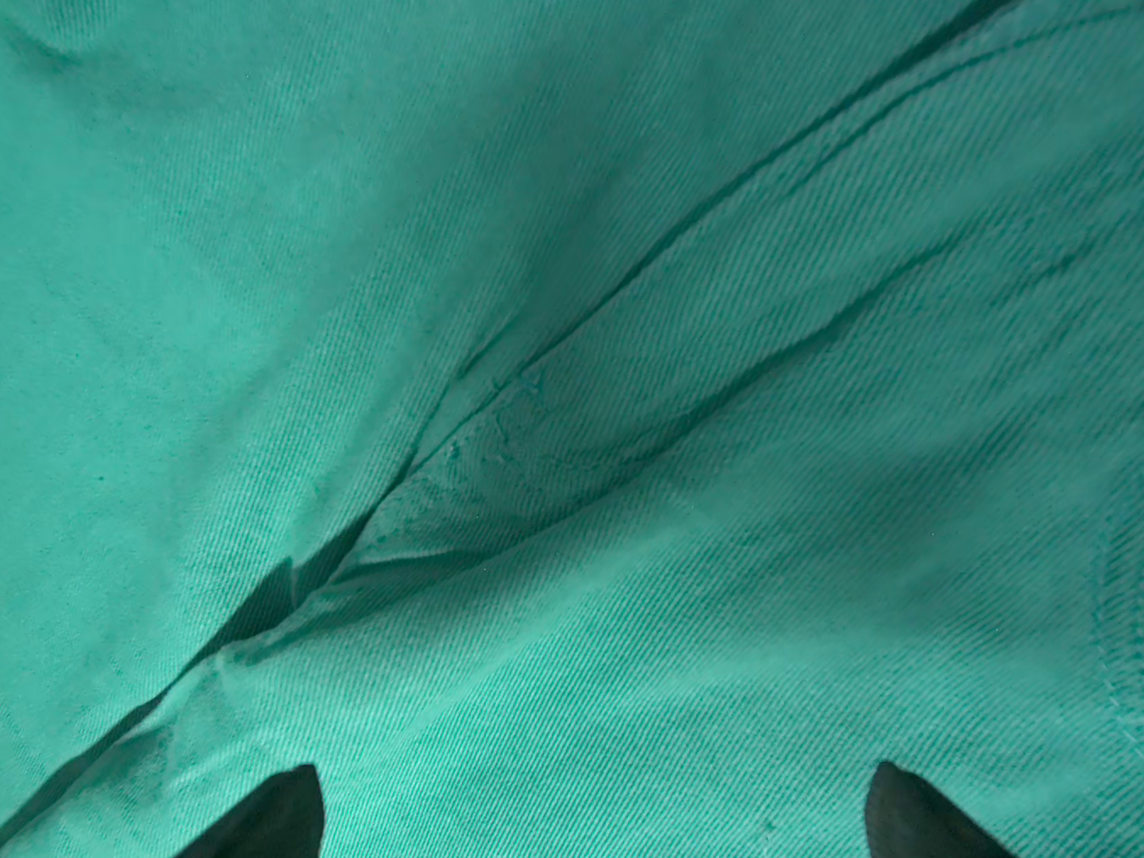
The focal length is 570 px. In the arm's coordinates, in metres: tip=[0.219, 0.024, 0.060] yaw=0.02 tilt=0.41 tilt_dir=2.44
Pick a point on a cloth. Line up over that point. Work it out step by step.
Cloth: pixel (715, 343)
Where the gripper would land: (650, 649)
Error right in the picture: about 0.012 m
Error up in the picture: about 0.069 m
Picture right, in the arm's axes = (cos(yaw), sin(yaw)) = (cos(0.02), sin(0.02)) = (1.000, 0.020)
Picture up, in the arm's axes = (-sin(yaw), cos(yaw)) = (-0.020, 1.000)
Move = error right * picture right + error up * picture up = 0.012 * (1.000, 0.020) + 0.069 * (-0.020, 1.000) = (0.011, 0.069) m
Goal = tip + move = (0.219, 0.024) + (0.011, 0.069) = (0.230, 0.093) m
Length of the move = sqrt(0.011^2 + 0.069^2) = 0.070 m
Already lined up (within 0.02 m)? 0.070 >= 0.02, so no
